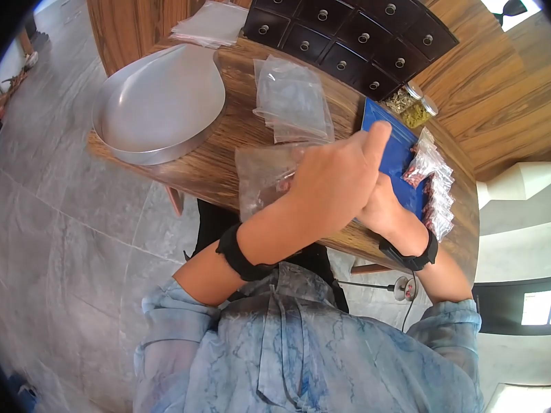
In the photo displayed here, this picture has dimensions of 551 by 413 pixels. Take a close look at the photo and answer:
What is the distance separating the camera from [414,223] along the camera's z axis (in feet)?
0.813

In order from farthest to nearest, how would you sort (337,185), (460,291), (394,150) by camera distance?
1. (394,150)
2. (460,291)
3. (337,185)

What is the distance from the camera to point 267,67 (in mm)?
367

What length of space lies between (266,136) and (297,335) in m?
0.308

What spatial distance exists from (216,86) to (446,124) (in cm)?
90.8

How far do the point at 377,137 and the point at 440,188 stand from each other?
1.259 feet

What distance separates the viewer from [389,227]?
9.85 inches

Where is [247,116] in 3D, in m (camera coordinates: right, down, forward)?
(-0.051, -0.160, 0.349)

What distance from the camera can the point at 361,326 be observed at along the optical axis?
236mm

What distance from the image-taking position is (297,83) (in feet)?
1.286

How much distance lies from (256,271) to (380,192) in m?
0.164

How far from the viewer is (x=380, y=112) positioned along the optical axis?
0.431 m

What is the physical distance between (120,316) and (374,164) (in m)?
1.182

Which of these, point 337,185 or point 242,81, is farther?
point 242,81

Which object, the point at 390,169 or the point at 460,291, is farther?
the point at 390,169

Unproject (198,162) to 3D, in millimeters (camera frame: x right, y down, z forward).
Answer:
(-122, -69, 312)

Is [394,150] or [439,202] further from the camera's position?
[394,150]

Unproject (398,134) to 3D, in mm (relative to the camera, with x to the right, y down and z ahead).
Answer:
(306, -186, 447)

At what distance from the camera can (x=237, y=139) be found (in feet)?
1.103

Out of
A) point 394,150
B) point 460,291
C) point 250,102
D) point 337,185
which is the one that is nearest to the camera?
point 337,185

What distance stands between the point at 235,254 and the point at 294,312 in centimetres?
11.5

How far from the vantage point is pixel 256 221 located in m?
0.206

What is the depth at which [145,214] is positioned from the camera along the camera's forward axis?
92.4 cm
